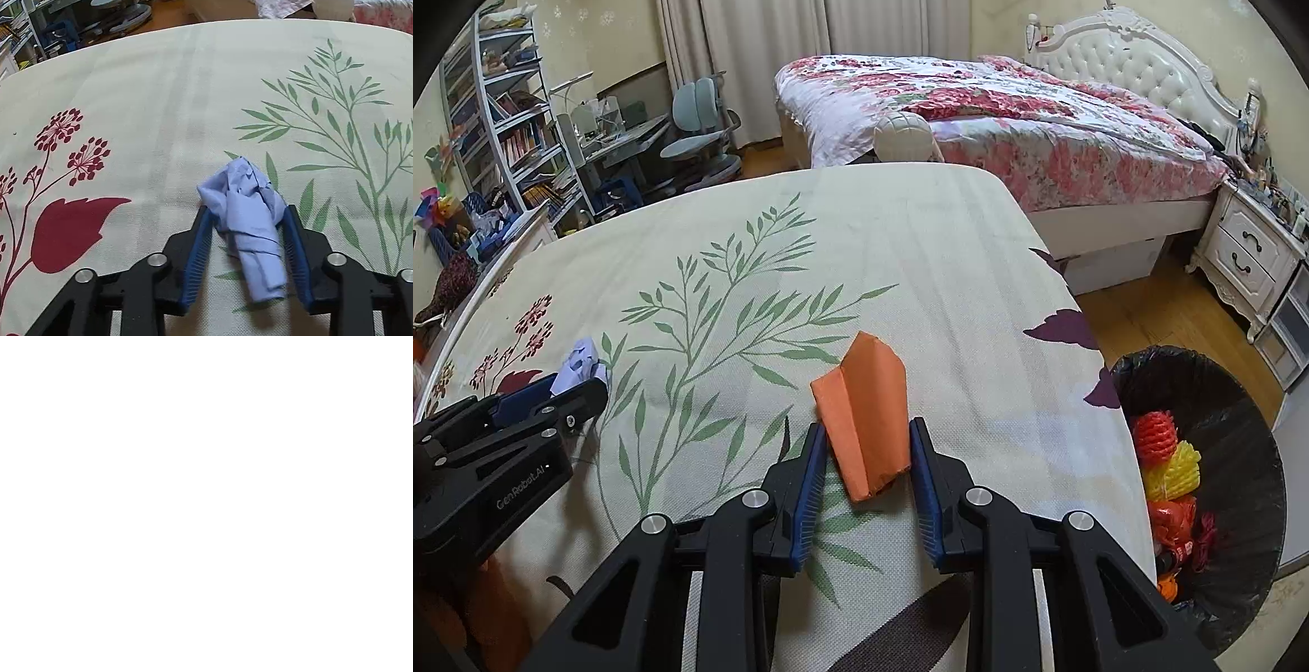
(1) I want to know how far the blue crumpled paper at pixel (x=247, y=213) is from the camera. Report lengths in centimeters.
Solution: 10.8
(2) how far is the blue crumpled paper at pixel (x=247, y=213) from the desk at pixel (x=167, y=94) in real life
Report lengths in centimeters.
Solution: 13.6
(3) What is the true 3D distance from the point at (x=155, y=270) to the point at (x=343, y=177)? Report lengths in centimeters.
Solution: 11.5
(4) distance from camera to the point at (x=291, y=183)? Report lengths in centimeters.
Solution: 13.5
